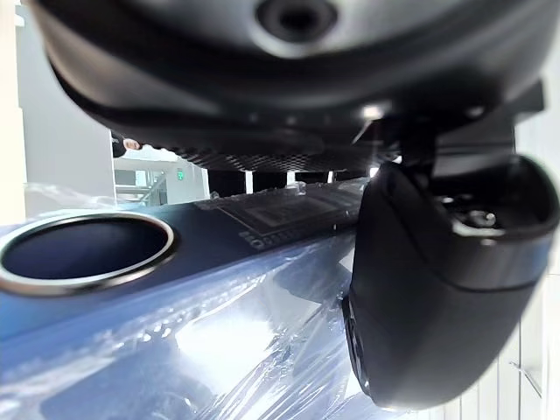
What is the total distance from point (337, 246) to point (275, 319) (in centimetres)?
2.8

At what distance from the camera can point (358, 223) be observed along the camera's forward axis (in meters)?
0.07

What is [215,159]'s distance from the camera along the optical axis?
7.4 cm

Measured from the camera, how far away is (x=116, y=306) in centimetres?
5.2

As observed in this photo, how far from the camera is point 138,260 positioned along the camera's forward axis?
67mm

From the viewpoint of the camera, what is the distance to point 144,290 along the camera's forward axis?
0.180ft

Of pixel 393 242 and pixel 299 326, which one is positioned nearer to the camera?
pixel 393 242

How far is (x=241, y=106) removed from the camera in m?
0.05

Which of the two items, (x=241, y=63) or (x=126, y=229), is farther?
(x=126, y=229)

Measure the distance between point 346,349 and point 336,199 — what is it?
0.188 feet

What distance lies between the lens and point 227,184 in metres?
0.11

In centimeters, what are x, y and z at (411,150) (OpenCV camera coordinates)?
(2.5, -1.5, 5.3)

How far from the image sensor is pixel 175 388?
0.213ft

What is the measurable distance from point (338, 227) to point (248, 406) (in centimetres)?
6.3

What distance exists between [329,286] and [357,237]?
0.072 feet

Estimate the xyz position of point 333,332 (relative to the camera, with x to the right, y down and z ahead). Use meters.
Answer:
(0.015, 0.038, 0.092)

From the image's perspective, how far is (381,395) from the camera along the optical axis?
67mm

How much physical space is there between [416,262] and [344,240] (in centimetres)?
3.1

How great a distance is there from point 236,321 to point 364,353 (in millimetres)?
36

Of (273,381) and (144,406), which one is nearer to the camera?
(144,406)

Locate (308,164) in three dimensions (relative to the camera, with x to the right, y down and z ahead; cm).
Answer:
(0.5, -1.7, 7.3)
